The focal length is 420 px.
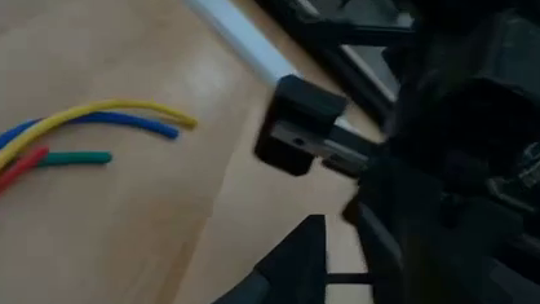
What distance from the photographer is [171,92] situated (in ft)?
0.905

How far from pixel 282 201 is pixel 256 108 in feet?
0.289

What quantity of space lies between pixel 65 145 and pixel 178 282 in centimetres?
8.0

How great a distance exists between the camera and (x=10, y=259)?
0.511 feet

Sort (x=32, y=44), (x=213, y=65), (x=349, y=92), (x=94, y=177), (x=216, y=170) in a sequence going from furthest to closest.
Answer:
1. (x=349, y=92)
2. (x=213, y=65)
3. (x=216, y=170)
4. (x=32, y=44)
5. (x=94, y=177)

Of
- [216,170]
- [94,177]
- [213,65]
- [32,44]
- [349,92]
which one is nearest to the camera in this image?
[94,177]

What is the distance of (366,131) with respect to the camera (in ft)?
1.651

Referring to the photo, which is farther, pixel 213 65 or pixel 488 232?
pixel 213 65

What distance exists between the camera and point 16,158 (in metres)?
0.176

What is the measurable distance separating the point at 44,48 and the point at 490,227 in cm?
23.1

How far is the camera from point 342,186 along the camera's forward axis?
0.373 metres

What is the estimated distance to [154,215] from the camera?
0.210 meters

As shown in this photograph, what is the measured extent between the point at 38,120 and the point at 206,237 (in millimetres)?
94

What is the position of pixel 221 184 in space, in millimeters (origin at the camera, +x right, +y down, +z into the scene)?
(-28, 20, 259)

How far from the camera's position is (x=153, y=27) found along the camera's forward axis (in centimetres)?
30.4

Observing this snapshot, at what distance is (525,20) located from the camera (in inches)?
6.17

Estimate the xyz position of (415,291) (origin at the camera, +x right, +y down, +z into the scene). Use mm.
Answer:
(30, 29, 84)

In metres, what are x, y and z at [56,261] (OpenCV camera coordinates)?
(-0.079, 0.041, 0.165)

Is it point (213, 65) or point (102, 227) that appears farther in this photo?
point (213, 65)

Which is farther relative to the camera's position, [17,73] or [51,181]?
[17,73]

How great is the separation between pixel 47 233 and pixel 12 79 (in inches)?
3.00

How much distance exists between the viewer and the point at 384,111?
541 millimetres

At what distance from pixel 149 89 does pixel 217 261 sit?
0.369 feet
